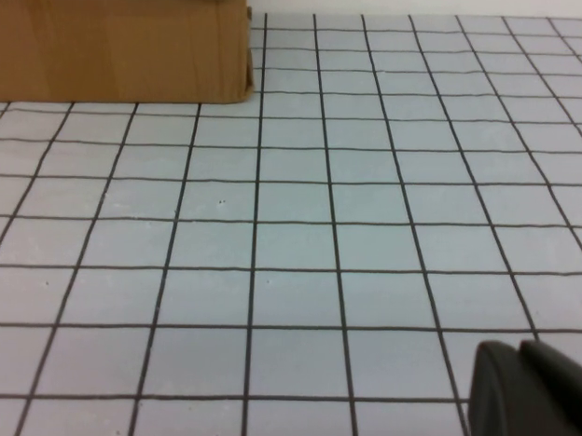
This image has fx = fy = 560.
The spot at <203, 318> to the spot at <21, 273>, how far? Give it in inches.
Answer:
4.0 inches
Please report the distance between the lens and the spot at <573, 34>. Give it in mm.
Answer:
556 millimetres
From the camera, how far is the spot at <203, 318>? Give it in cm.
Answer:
28.4 centimetres
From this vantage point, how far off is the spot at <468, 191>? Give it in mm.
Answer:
368 millimetres
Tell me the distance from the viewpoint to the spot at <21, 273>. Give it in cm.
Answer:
30.1 centimetres
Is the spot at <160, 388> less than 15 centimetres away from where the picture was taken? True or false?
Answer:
False
